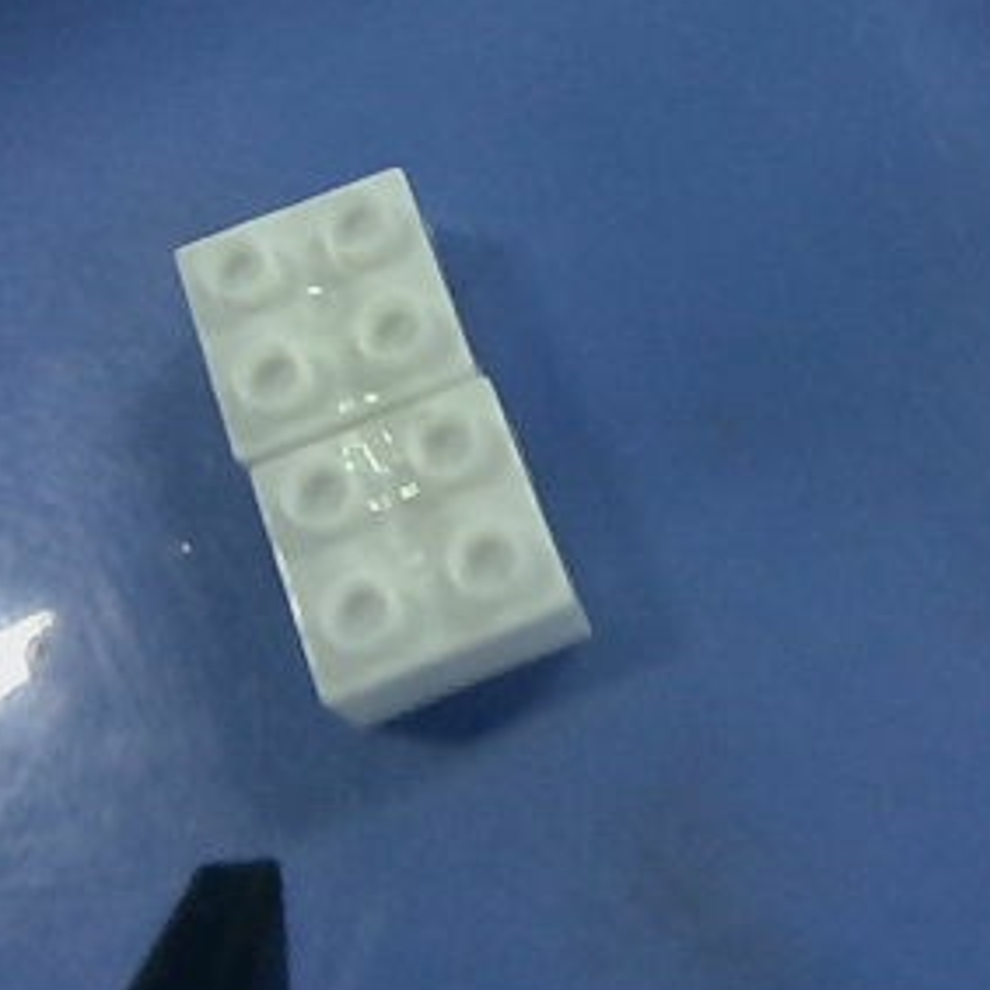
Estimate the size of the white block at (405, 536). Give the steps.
True span ≈ 3.4 cm
Edge pixels: (360, 423), (464, 683)
Span in pixels = √((464 − 360)² + (683 − 423)²) = 280 px
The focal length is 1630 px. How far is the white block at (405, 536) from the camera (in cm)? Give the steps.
Distance = focal length × true span / span in pixels = 1630 × 3.4 / 280 = 19.8 cm
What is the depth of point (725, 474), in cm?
21.9
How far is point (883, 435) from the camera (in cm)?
21.9
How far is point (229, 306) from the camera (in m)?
0.211
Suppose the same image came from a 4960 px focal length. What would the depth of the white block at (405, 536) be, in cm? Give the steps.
Distance = focal length × true span / span in pixels = 4960 × 3.4 / 280 = 60.2 cm
